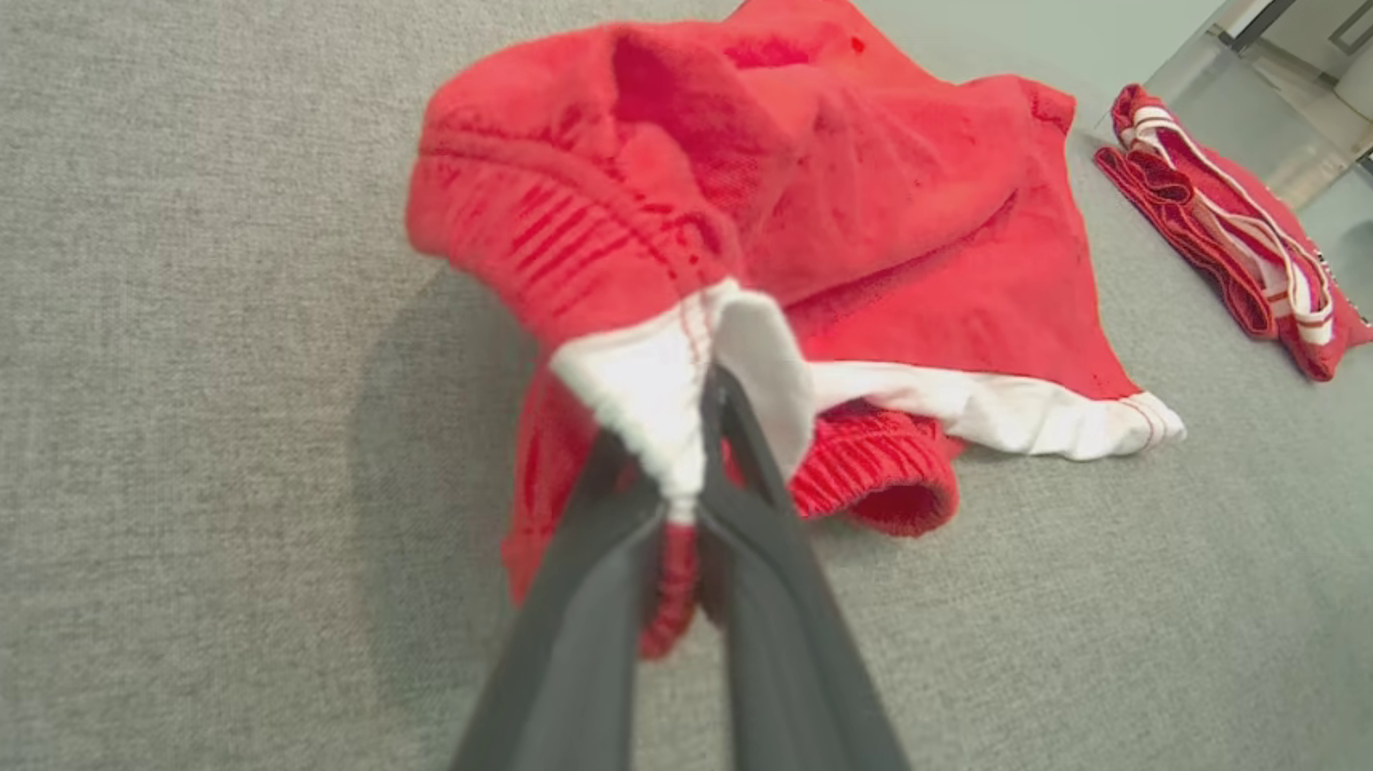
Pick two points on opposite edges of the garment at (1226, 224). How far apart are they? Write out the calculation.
True span ≈ 17.5 cm
Edge pixels: (1116, 100), (1341, 353)
Apparent span = √((1341 − 1116)² + (353 − 100)²) = 339 px
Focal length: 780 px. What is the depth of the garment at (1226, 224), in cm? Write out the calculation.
Distance = focal length × true span ÷ apparent span = 780 × 17.5 ÷ 339 = 40.3 cm
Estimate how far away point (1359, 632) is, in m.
0.283
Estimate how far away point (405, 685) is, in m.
0.128
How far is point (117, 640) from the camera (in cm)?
11.3
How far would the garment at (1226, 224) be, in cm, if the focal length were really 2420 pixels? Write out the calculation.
Distance = focal length × true span ÷ apparent span = 2420 × 17.5 ÷ 339 = 124.9 cm
